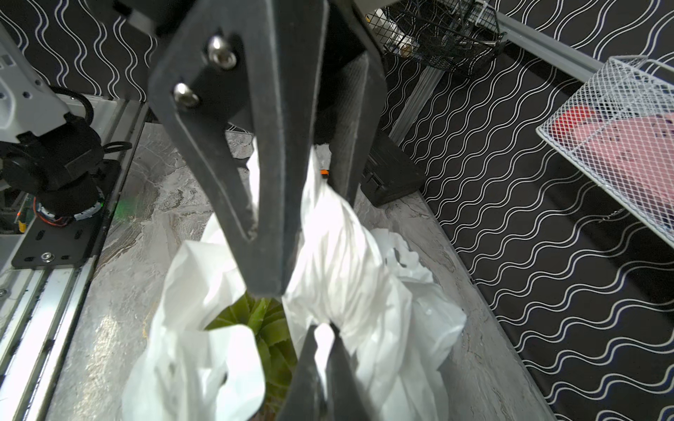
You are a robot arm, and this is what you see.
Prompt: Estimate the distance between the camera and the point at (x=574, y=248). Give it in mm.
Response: around 431 mm

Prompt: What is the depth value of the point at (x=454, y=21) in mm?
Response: around 584 mm

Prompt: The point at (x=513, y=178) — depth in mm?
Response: around 519 mm

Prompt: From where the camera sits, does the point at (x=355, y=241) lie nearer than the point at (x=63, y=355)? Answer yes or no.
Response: yes

